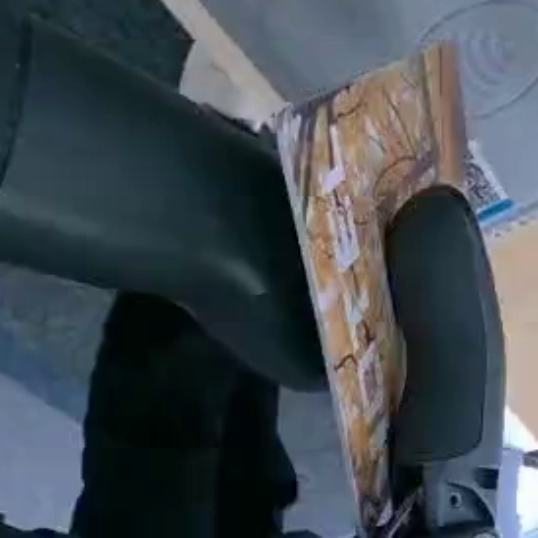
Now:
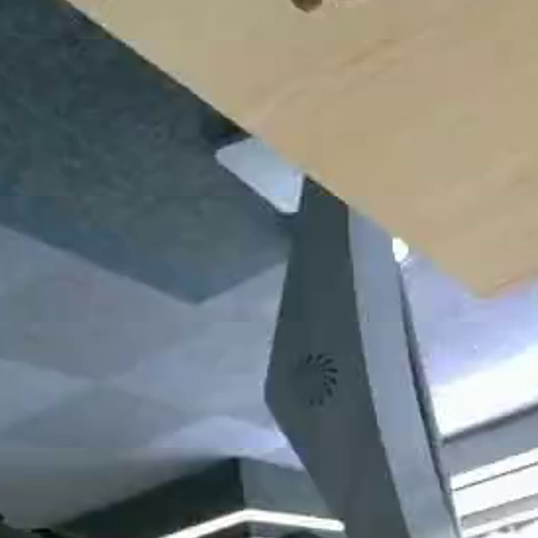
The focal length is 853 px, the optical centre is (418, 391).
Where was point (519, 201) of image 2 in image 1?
out of view
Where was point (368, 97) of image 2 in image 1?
out of view
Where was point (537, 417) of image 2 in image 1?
out of view
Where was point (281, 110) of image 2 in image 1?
out of view
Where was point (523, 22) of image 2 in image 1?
out of view
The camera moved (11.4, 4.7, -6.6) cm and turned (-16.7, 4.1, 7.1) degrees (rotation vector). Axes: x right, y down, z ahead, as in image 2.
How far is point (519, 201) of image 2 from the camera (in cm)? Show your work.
Same point in image 1: out of view, so can't triangulate
Depth by eye ≈ 55.2 cm
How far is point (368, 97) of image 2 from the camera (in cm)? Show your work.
Same point in image 1: out of view, so can't triangulate
Depth by eye ≈ 42.7 cm
